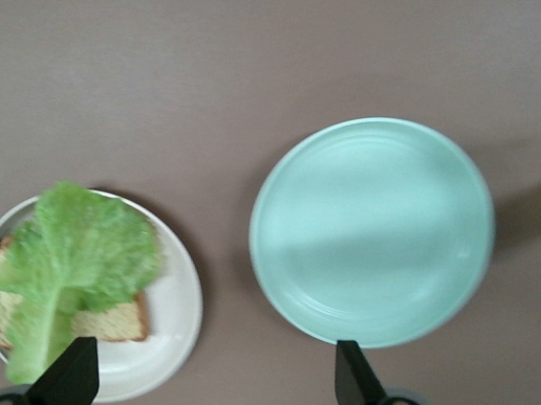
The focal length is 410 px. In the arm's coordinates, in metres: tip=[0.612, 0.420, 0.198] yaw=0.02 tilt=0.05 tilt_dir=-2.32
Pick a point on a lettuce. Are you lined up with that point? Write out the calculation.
Lettuce: at (85, 252)
Where the gripper would land: (242, 233)
Offset right in the image: about -0.123 m
Offset up in the image: about -0.005 m
Image right, in the arm's axes = (cos(yaw), sin(yaw)) = (cos(0.02), sin(0.02)) = (1.000, 0.020)
Image up, in the arm's axes = (-sin(yaw), cos(yaw)) = (-0.020, 1.000)
Move = offset right * image right + offset up * image up = -0.123 * (1.000, 0.020) + (-0.005) * (-0.020, 1.000) = (-0.123, -0.007) m
New position = tip + move = (0.612, 0.420) + (-0.123, -0.007) = (0.489, 0.413) m
Distance to move = sqrt((-0.123)^2 + (-0.007)^2) = 0.123 m
Lined up (within 0.02 m)? 0.123 >= 0.02, so no
